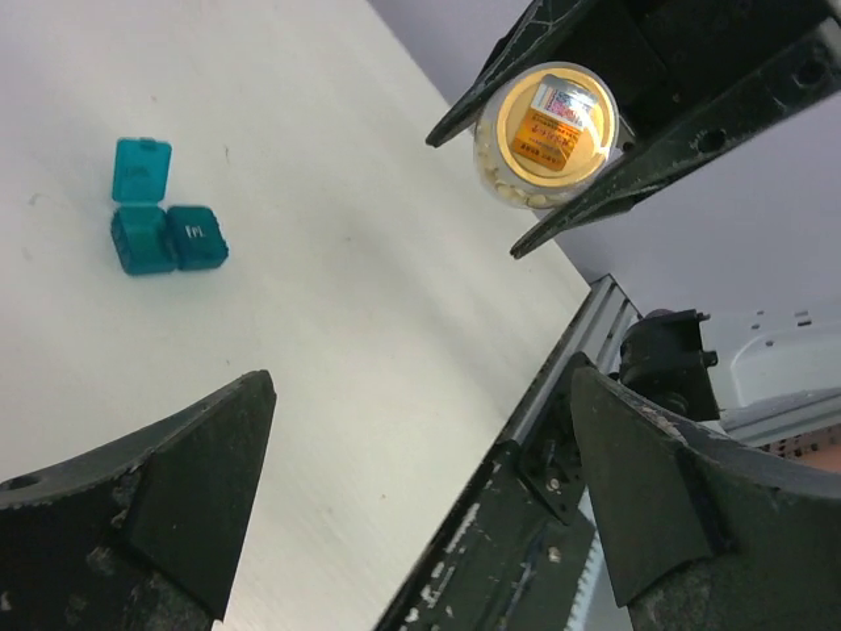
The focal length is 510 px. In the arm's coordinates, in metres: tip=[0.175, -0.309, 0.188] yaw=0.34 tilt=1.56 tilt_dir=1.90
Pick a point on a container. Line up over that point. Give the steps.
Container: at (547, 130)
Going straight down, the gripper lands at: (213, 527)
Error right in the picture ≈ 0.008 m
Error up in the picture ≈ 0.065 m
Picture right, in the arm's axes = (cos(yaw), sin(yaw)) = (cos(0.34), sin(0.34)) = (0.943, 0.333)
Picture up, in the arm's axes = (-sin(yaw), cos(yaw)) = (-0.333, 0.943)
Move = error right × picture right + error up × picture up = 0.008 × (0.943, 0.333) + 0.065 × (-0.333, 0.943) = (-0.014, 0.064) m
Target = tip + move = (0.175, -0.309) + (-0.014, 0.064) = (0.161, -0.245) m
Length of the move = √((-0.014)² + 0.064²) = 0.066 m
Lined up before moving (within 0.02 m)? 0.066 ≥ 0.02, so no
